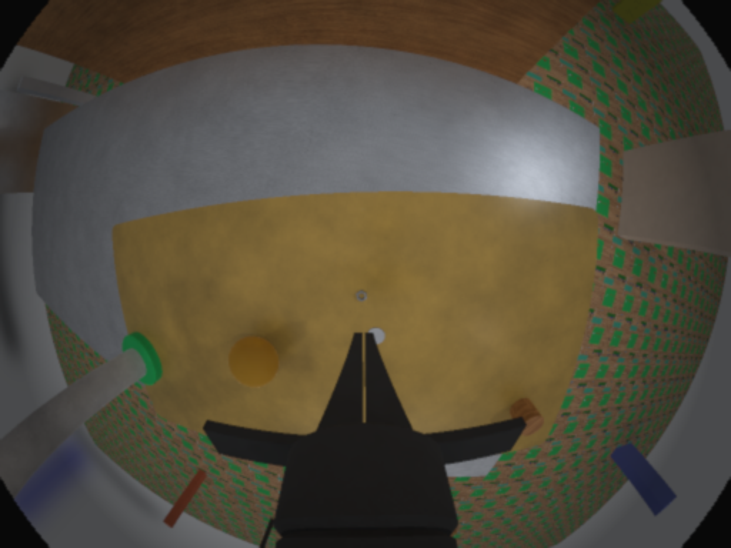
I want to know how far the coin located at (379,334) is from the camera. Answer: From where the picture was taken, the coin located at (379,334) is about 10.2 inches away.
depth from camera for the ball located at (253,361) Answer: Looking through the camera, the ball located at (253,361) is about 8.9 inches away.
Give me the depth of the cylinder located at (528,414). Answer: In this image, the depth of the cylinder located at (528,414) is roughly 9.3 inches.
What's the distance to the surface at (563,122) from the camera position? Answer: The camera is separated from the surface at (563,122) by 8.0 inches.
Is the surface at (623,327) less than 20 inches away from where the picture was taken? Yes or no? Answer: No.
What's the distance to the surface at (204,146) from the camera position? Answer: Looking through the camera, the surface at (204,146) is about 9.3 inches away.
How far away does the surface at (351,63) sit from the point where this was shot? Answer: The surface at (351,63) sits 8.3 inches from the camera.
